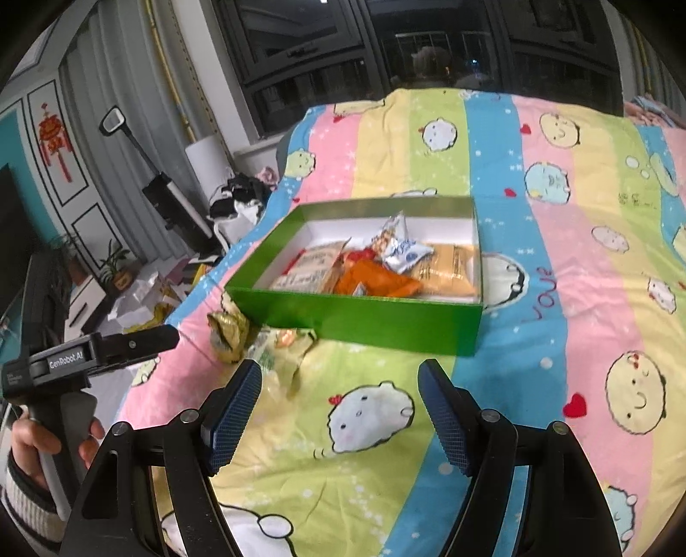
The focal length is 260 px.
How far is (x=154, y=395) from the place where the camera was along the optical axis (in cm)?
27.0

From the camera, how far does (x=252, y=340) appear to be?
0.31 metres

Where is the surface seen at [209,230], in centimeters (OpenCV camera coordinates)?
(-73.1, -34.9, 131.5)

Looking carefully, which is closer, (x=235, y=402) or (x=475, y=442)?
(x=475, y=442)

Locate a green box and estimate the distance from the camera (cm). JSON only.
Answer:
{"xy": [356, 313], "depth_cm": 23.4}

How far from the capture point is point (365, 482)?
16.8 cm

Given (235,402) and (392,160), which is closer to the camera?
(235,402)

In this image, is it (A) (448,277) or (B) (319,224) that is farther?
(B) (319,224)

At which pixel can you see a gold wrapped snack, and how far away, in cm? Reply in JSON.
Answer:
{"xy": [227, 334], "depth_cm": 28.6}

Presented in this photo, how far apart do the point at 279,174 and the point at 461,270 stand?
1.854ft

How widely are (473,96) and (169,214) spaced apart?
4.406ft

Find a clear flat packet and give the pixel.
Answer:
(275, 347)

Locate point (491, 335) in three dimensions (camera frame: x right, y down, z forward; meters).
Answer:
(0.151, 0.043, 0.233)

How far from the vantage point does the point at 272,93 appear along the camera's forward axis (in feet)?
3.38

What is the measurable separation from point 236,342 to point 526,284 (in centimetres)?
34.8

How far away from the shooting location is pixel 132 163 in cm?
119.2

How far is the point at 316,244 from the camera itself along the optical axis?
0.45 meters

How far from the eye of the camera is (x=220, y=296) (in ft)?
1.28

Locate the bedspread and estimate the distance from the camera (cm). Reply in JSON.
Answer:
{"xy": [558, 300], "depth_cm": 23.1}

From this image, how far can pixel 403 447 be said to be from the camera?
18.2 cm

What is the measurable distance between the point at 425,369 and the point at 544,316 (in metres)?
0.22
